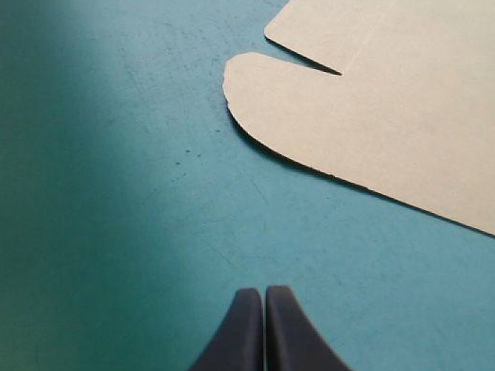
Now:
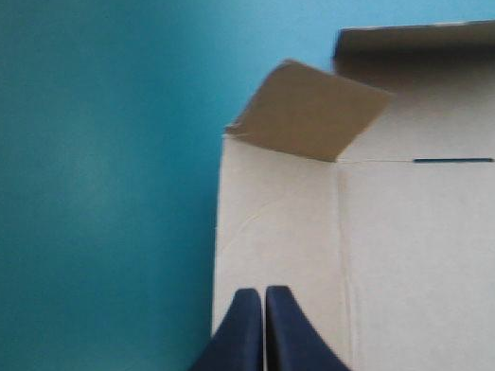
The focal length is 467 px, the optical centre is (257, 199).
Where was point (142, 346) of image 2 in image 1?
out of view
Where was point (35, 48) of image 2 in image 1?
out of view
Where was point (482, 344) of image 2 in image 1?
[289, 147]
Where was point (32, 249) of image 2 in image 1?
out of view
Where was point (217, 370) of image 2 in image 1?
on the gripper
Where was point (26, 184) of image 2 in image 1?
out of view
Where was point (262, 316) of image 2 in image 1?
on the gripper
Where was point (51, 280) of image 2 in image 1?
out of view
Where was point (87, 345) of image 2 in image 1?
out of view
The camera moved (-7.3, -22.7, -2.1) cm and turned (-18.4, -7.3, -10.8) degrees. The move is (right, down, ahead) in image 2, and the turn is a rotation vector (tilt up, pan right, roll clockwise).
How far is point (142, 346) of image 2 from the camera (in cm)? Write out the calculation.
Same point in image 1: out of view, so can't triangulate
Estimated depth ≈ 33.8 cm
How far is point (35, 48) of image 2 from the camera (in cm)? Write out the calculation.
Same point in image 1: out of view, so can't triangulate
Estimated depth ≈ 43.9 cm
